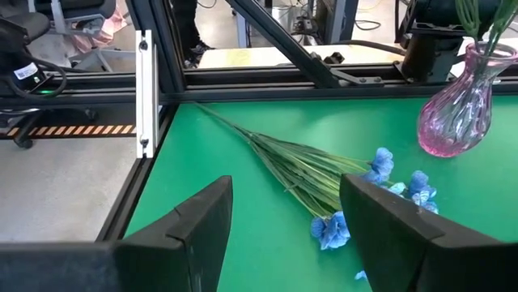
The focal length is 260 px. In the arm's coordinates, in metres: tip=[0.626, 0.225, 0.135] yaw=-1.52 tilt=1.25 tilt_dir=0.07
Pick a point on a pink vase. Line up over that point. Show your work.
Pink vase: pixel (454, 125)
Going straight down, the gripper lands: below the picture
Gap right in the picture ≈ 0.174 m
Gap up in the picture ≈ 0.132 m
Picture right, in the arm's axes = (cos(yaw), sin(yaw)) = (cos(-1.52), sin(-1.52)) = (0.051, -0.999)
Picture up, in the arm's axes = (-sin(yaw), cos(yaw)) = (0.999, 0.051)
Move = gap right × picture right + gap up × picture up = 0.174 × (0.051, -0.999) + 0.132 × (0.999, 0.051) = (0.141, -0.167) m
Goal = tip + move = (0.626, 0.225) + (0.141, -0.167) = (0.767, 0.058) m
Length of the move = √(0.141² + (-0.167)²) = 0.219 m
Lined up to begin with (within 0.02 m)? 0.219 ≥ 0.02, so no
